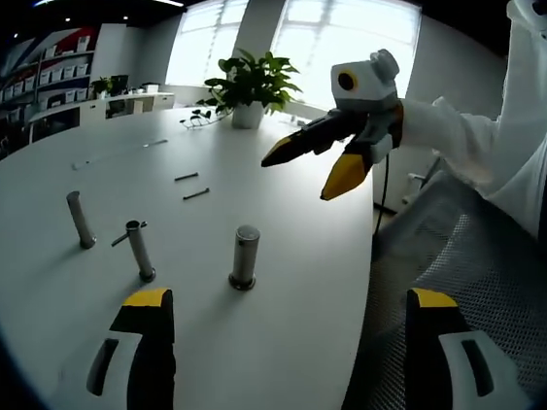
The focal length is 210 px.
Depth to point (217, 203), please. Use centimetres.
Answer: approximately 31.0 cm
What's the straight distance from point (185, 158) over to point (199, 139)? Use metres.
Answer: approximately 0.180 m
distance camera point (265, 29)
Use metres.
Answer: approximately 2.045 m
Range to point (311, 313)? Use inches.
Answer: approximately 7.0 in
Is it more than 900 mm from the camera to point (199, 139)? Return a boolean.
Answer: false
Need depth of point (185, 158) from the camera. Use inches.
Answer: approximately 17.0 in
